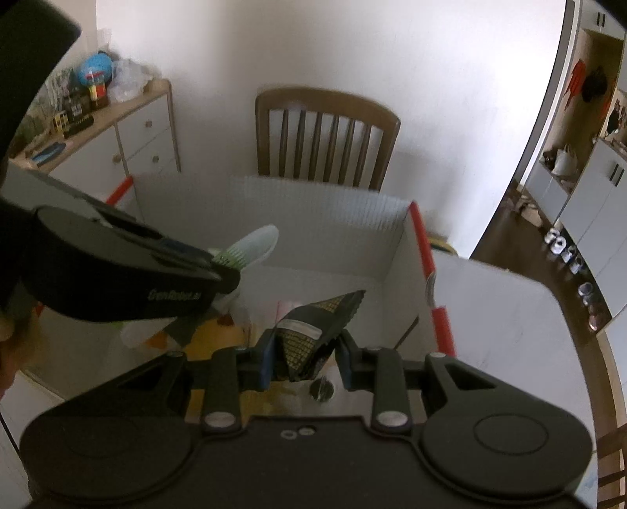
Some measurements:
is the brown wooden slatted chair at x=327, y=102 nearer to camera compared to point x=230, y=385
Options: No | Yes
No
Give the 3D distance separating point x=100, y=85 and the brown wooden slatted chair at x=327, y=102.
Options: 9.7 inches | 30.8 inches | 17.2 inches | 5.4 inches
30.8 inches
Estimate how far from the lens point x=112, y=365 is.
Options: 4.3 inches | 2.2 inches | 8.6 inches | 1.1 inches
8.6 inches
Point x=312, y=114 is how far from the camera?
Options: 33.7 inches | 22.3 inches
33.7 inches
How much farther off is point x=100, y=85 than point x=299, y=349?
Options: 20.9 inches | 73.1 inches | 39.1 inches
20.9 inches
In this picture, how far from the camera is point x=452, y=64?
Options: 25.4 inches | 40.6 inches | 64.7 inches | 103.3 inches
25.4 inches
i need the depth for point x=314, y=98
Options: 19.6 inches | 31.4 inches
31.4 inches
